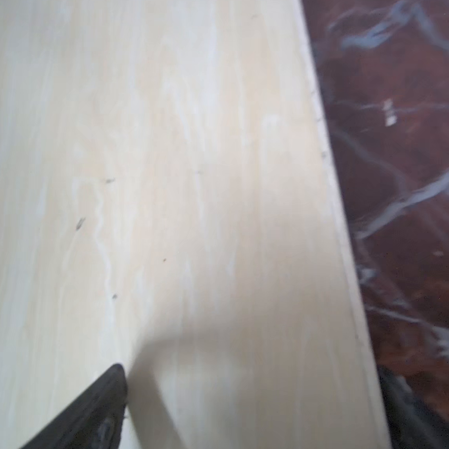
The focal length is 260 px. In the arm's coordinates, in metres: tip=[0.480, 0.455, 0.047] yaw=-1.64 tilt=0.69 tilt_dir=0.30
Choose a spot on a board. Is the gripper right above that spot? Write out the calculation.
Board: at (111, 212)
Where the gripper would land: (247, 376)
Error right in the image ≈ -0.057 m
Error up in the image ≈ 0.056 m
Image right, in the arm's axes = (cos(yaw), sin(yaw)) = (cos(-1.64), sin(-1.64)) = (-0.069, -0.998)
Image up, in the arm's axes = (-sin(yaw), cos(yaw)) = (0.998, -0.069)
Move = error right * image right + error up * image up = -0.057 * (-0.069, -0.998) + 0.056 * (0.998, -0.069) = (0.060, 0.053) m
Goal = tip + move = (0.480, 0.455) + (0.060, 0.053) = (0.540, 0.508) m
Distance to move = sqrt(0.060^2 + 0.053^2) = 0.080 m
Lined up (within 0.02 m)? 0.080 >= 0.02, so no
